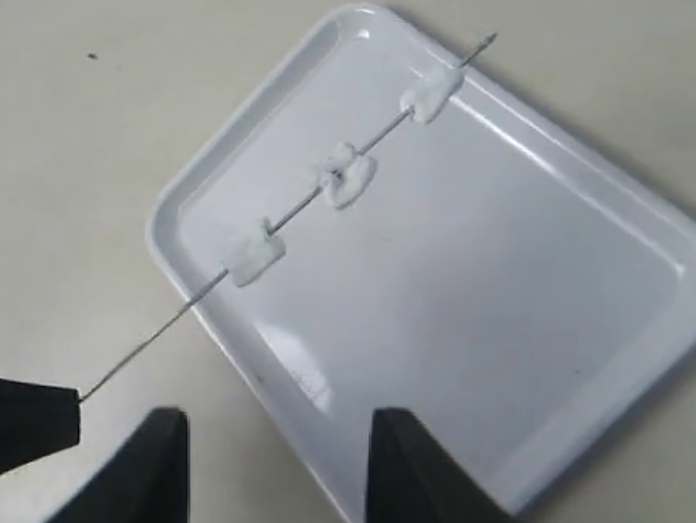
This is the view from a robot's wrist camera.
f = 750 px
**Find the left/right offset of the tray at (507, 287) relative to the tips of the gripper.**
Right by 10.5 centimeters.

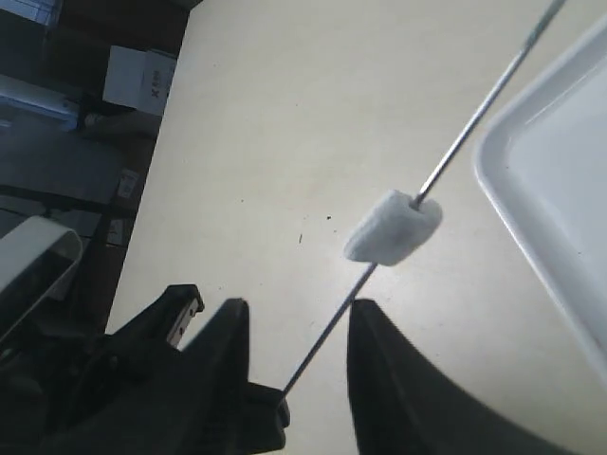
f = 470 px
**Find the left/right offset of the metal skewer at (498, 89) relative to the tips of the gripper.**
Right by 12.7 centimeters.

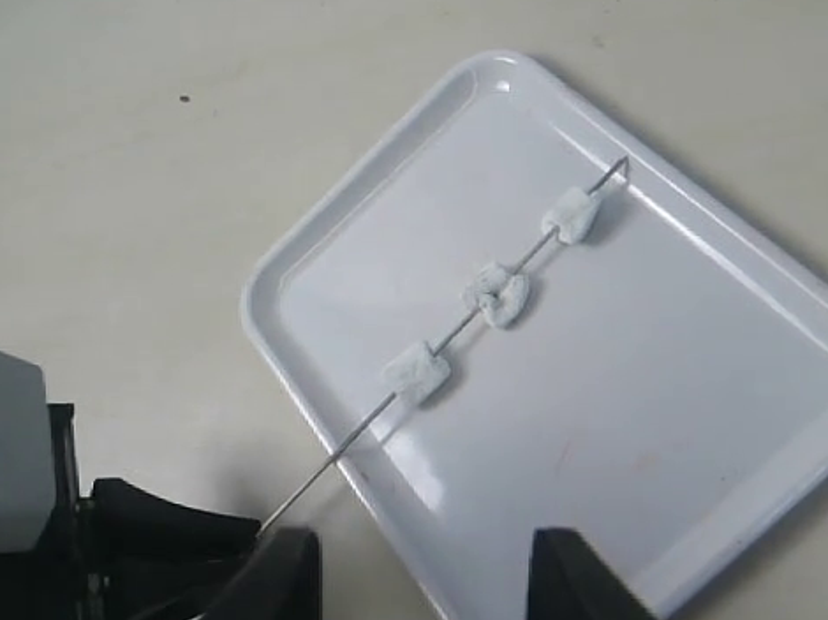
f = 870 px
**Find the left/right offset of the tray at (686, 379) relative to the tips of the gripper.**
Right by 10.4 centimeters.

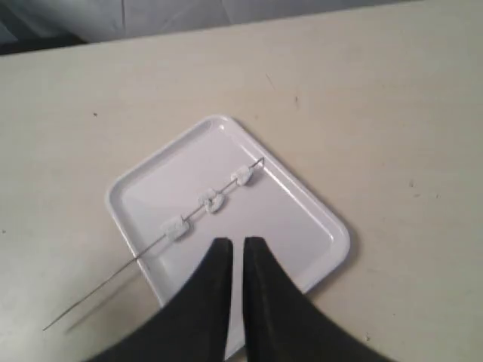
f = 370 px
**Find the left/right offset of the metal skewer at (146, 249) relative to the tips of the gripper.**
Left by 10.3 centimeters.

